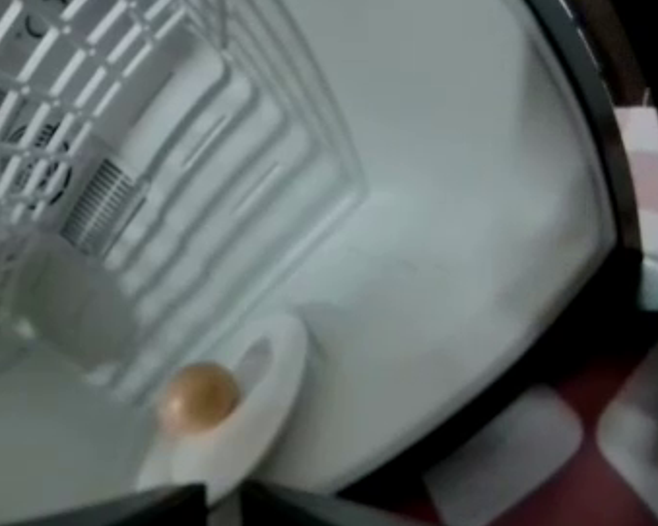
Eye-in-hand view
Input: camera to the spot at pixel (146, 334) distance pls
Use m. Number only.
Output: 0.244
Input: what depth is the spot at pixel (121, 206) at
Use m. Number only.
Output: 0.218
Input: What's the camera's distance to the spot at pixel (292, 249)? Use m. Number only.
Output: 0.268
Input: Tell me the distance from the camera to the spot at pixel (35, 185). Use m. Number only.
Output: 0.134
Input: hey which is further back, the spot at pixel (231, 103) or the spot at pixel (0, 117)
Output: spot at pixel (231, 103)
Input: Does the gap between the lens and the spot at pixel (296, 266) exceed 0.16 metres? Yes or no?
Output: yes
